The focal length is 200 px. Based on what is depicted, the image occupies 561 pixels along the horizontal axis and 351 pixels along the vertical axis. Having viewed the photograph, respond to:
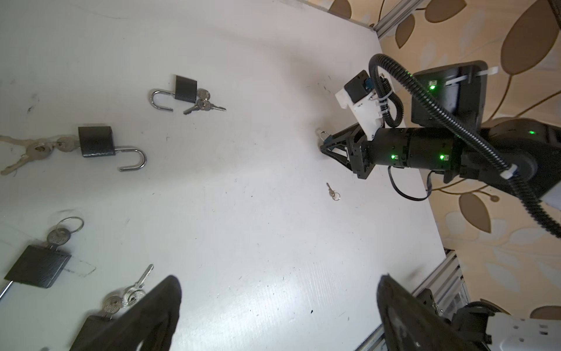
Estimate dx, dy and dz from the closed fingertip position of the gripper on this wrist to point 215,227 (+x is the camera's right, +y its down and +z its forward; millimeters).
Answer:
(-90, 19, 182)

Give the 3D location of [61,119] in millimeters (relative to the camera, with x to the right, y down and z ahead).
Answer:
(-246, -58, 219)

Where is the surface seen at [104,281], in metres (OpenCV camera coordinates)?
(-0.189, 0.106, 0.209)

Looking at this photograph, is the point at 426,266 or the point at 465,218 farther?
the point at 465,218

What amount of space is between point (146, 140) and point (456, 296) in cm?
82.8

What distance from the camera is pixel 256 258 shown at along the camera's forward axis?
0.297 meters

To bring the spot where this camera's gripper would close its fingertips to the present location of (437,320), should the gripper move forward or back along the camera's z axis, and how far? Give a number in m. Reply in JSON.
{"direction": "back", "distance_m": 0.028}

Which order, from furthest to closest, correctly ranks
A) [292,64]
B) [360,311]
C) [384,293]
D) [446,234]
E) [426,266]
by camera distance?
[446,234]
[426,266]
[292,64]
[360,311]
[384,293]

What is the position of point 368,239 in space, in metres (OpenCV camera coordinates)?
(0.193, 0.132, 0.426)

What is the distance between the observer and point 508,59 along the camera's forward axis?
47.5 centimetres

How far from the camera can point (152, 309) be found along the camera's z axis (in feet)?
0.243

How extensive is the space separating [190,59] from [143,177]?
0.618 ft

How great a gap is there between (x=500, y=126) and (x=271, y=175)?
0.299 metres

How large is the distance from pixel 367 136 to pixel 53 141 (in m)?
0.397

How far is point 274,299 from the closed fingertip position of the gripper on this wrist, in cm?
23.8

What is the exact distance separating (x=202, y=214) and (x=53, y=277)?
14.3 centimetres

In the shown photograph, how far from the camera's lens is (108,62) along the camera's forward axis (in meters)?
0.253

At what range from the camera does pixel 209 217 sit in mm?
275

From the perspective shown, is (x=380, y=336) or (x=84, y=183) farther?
(x=380, y=336)

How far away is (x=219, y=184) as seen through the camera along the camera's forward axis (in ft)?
0.957

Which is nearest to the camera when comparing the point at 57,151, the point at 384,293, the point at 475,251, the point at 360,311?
the point at 384,293

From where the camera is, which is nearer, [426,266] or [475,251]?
[426,266]

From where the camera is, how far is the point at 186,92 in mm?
284

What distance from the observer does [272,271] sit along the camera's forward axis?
0.304m

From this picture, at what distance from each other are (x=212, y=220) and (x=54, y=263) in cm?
15.1

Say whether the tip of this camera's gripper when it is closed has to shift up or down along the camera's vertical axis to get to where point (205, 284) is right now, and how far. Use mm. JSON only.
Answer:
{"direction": "down", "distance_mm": 83}

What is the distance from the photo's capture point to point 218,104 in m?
0.318
